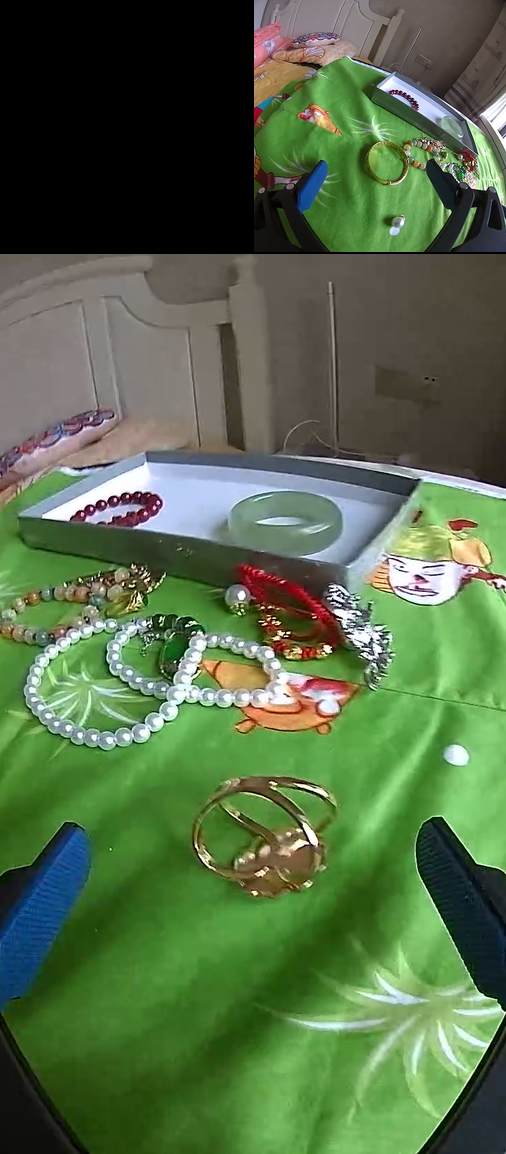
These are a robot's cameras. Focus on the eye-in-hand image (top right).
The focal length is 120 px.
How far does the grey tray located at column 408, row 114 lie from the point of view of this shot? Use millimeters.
It's roughly 220 millimeters from the lens.
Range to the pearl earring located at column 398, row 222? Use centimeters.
Close to 9.3 centimeters.
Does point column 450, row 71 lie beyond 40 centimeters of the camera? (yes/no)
Yes.
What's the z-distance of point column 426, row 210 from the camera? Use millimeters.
Maybe 120 millimeters.
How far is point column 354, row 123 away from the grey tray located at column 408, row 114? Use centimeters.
Around 10.4 centimeters, point to point.
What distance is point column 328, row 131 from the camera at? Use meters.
0.146 meters, roughly.
